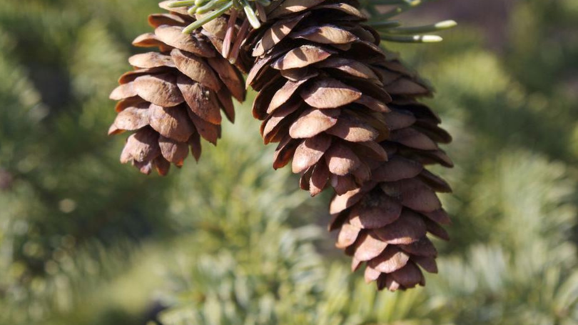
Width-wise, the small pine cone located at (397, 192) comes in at 2.0 cm.
